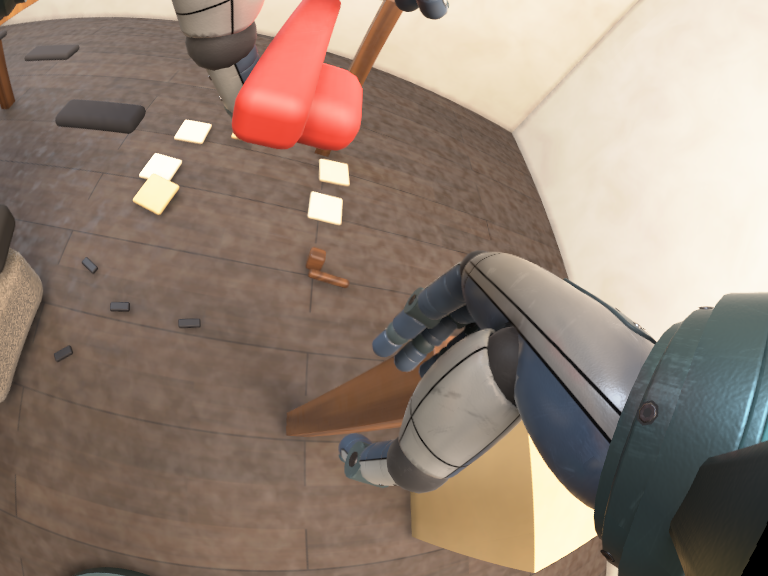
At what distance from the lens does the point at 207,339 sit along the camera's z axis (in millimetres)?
770

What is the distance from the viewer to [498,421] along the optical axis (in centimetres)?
7.6

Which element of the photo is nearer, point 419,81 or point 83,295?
point 83,295

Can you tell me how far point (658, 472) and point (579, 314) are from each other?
43 millimetres

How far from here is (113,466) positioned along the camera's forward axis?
1.698 feet

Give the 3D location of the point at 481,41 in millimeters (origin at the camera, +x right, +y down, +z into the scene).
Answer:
(611, -1544, 1613)

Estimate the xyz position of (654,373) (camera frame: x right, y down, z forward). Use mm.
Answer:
(45, 14, 41)

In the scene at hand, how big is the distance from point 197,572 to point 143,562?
0.452 feet

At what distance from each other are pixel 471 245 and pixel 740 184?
131.8cm

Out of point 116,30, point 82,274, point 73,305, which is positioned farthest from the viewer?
point 116,30

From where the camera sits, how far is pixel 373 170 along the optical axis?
1.325 metres

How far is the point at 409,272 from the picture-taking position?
3.817 ft

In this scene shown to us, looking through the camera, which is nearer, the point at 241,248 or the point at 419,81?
the point at 241,248

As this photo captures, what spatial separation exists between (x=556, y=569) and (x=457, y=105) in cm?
268.9

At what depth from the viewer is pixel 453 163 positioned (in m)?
1.630

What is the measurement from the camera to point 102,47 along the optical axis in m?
0.967

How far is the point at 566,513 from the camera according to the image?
18.79 inches

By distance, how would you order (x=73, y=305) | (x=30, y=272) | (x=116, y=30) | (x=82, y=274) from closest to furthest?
(x=30, y=272) < (x=73, y=305) < (x=82, y=274) < (x=116, y=30)

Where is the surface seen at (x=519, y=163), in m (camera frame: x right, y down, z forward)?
(0.933, -0.857, 2.043)

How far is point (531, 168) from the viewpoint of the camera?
2.048 metres

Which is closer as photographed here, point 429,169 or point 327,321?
point 327,321

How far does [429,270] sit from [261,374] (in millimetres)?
698

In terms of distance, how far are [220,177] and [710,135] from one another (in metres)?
2.094
